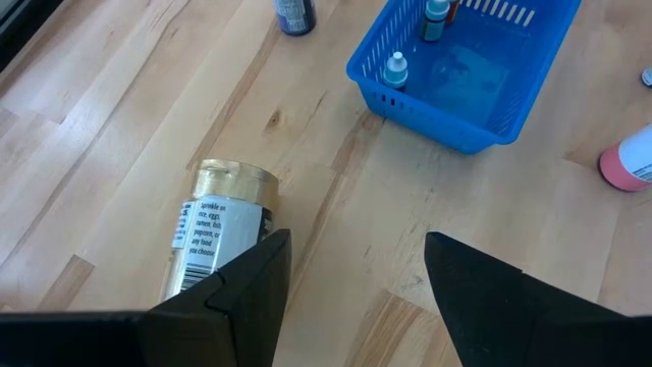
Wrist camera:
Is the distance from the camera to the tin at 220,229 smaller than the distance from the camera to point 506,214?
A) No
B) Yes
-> B
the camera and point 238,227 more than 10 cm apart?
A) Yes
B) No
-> A
